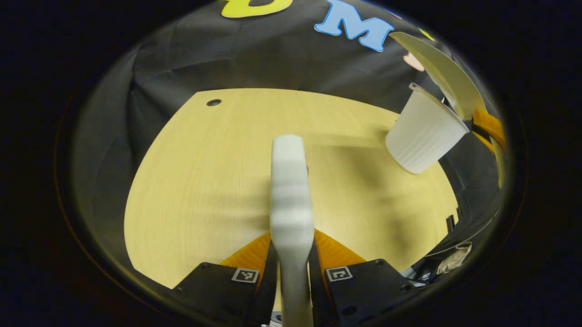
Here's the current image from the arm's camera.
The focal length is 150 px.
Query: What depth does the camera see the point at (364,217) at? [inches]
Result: 8.2 inches
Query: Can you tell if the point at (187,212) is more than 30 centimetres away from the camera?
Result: no
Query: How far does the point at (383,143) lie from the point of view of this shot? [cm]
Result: 35.2 centimetres
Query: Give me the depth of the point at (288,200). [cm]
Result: 11.6 centimetres
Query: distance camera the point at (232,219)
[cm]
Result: 18.0 centimetres
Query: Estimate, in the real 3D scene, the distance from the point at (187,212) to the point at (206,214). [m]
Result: 0.035 metres
